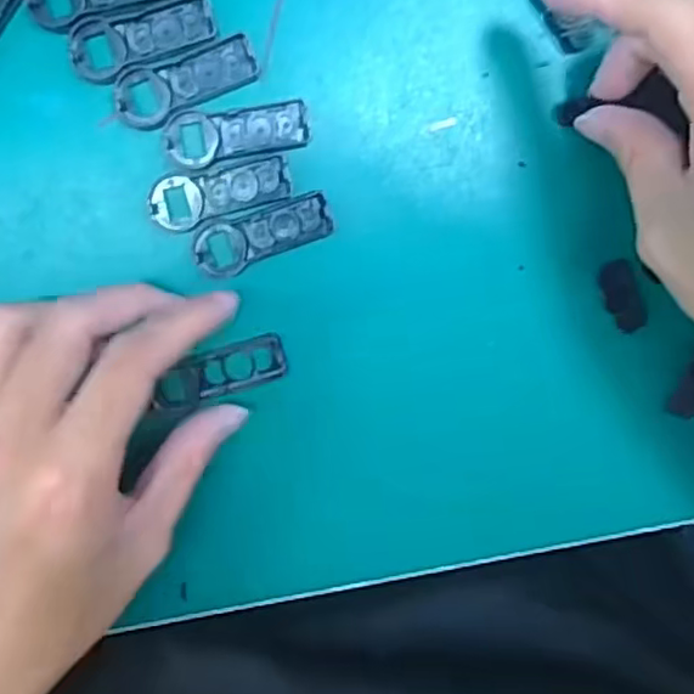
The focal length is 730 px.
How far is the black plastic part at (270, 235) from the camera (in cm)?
28.1
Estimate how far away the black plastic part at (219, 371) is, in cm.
28.8
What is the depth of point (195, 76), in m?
0.272
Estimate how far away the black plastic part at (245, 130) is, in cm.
27.6
